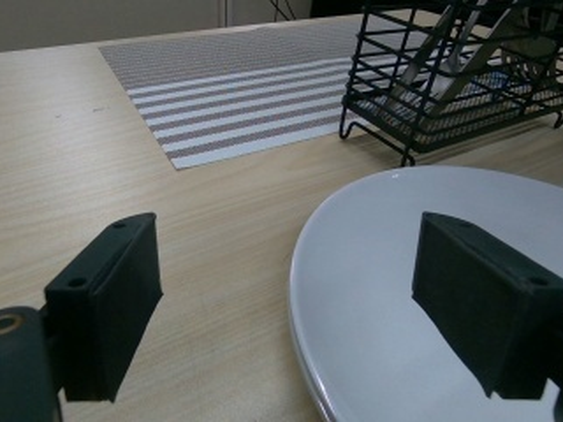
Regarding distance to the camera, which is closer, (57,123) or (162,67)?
(57,123)

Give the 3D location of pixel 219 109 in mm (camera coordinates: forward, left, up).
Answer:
(331, 55, 88)

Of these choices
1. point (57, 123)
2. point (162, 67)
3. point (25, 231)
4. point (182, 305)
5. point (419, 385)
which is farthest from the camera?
point (162, 67)

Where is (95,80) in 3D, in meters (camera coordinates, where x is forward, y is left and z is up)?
(0.368, 0.185, 0.131)

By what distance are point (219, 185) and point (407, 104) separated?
13.9cm

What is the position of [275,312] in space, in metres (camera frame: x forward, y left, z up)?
(0.174, 0.003, -0.046)

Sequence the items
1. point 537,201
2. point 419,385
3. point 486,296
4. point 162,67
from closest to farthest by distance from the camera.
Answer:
1. point 486,296
2. point 419,385
3. point 537,201
4. point 162,67

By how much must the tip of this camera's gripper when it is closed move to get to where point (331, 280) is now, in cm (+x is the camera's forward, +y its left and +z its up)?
(6.1, -2.0, -2.4)

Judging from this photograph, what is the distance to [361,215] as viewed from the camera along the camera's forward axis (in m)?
0.206

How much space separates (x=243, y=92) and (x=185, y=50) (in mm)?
145

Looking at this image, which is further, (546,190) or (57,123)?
(57,123)

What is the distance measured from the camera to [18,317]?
0.062 metres

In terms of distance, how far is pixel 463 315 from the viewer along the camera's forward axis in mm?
85

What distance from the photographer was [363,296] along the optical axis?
0.580ft

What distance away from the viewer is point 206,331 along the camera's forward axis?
163 millimetres

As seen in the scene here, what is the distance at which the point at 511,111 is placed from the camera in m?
0.304

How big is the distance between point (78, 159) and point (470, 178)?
255mm

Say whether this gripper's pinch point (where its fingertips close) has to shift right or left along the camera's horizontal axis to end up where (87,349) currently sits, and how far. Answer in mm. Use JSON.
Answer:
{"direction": "left", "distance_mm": 37}

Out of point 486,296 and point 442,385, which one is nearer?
point 486,296

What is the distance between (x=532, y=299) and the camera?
2.69 inches

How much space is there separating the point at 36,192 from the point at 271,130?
0.173m

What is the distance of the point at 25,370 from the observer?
0.165 feet

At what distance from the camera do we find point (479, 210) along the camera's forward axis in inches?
8.89

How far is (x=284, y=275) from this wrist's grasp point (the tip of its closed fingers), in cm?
8.1

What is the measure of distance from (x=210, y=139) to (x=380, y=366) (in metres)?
0.202

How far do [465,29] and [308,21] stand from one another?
38.3 centimetres

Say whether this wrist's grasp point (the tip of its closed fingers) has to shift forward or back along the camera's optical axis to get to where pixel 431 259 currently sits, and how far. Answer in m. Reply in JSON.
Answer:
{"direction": "back", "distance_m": 0.017}
